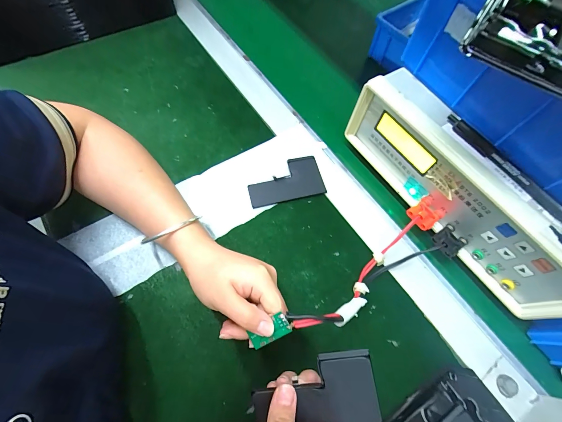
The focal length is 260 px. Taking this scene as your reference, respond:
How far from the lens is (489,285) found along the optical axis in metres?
0.29

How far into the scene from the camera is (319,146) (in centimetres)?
38.0

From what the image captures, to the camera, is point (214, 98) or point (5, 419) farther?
point (214, 98)

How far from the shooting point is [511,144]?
24.5 cm

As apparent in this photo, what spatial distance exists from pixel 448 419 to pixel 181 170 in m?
0.39

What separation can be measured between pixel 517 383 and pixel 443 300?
94 mm

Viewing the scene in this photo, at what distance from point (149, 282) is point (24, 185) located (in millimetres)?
137

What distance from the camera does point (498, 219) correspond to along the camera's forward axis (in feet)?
0.82

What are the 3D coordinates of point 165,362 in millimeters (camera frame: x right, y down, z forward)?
(-111, 146, 252)

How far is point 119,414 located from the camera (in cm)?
21.2

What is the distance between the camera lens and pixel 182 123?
0.38 meters

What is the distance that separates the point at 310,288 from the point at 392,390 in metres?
0.12

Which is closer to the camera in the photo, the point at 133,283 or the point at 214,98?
the point at 133,283

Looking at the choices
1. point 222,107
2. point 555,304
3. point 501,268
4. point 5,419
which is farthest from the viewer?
point 222,107

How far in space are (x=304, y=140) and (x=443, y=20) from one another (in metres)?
0.20

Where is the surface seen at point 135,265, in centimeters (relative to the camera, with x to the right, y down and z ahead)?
(-16.0, 5.9, 28.8)

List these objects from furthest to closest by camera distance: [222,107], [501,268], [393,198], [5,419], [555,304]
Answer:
[222,107]
[393,198]
[501,268]
[555,304]
[5,419]

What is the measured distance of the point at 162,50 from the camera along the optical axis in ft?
1.47

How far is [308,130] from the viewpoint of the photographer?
0.40 metres

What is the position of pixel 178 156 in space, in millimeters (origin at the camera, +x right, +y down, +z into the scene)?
(-137, -73, 352)

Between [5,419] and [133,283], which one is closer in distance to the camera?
[5,419]

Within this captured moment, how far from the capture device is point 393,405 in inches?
9.72

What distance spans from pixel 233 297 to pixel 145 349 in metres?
0.12
